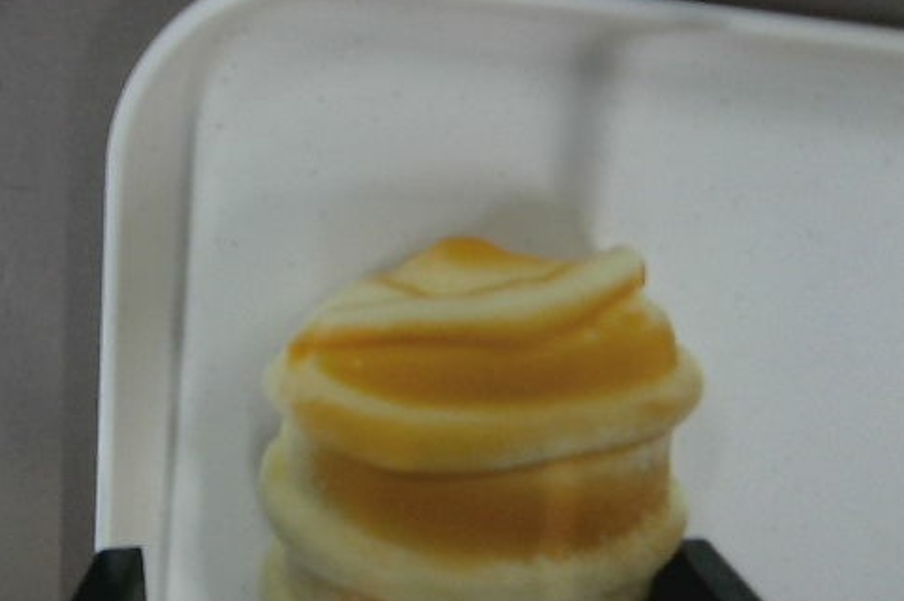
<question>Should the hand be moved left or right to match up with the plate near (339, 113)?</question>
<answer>left</answer>
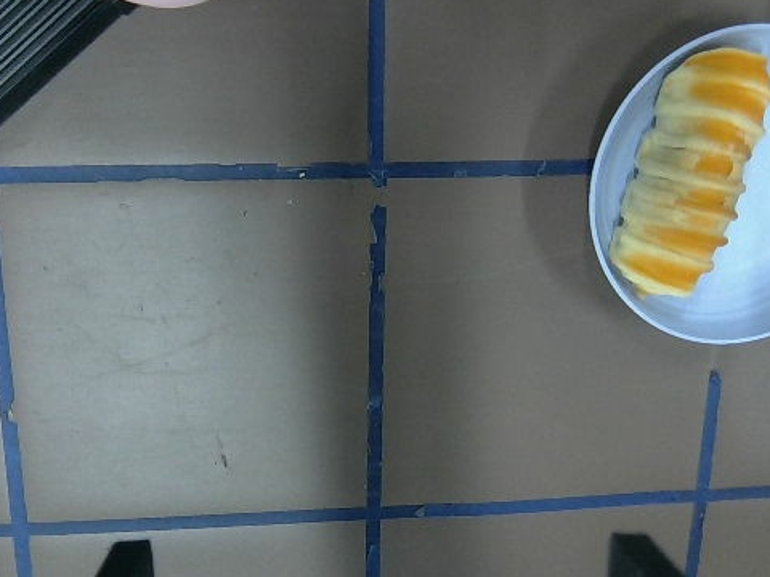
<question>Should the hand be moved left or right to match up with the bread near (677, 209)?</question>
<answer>right</answer>
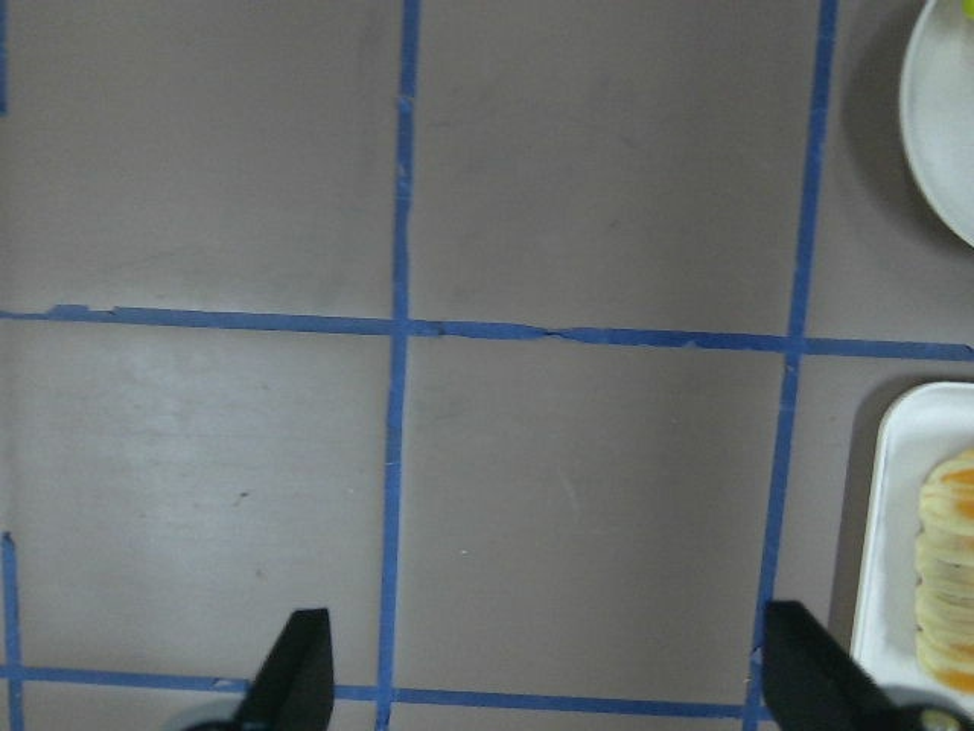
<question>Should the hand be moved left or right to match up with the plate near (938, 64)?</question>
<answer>right</answer>
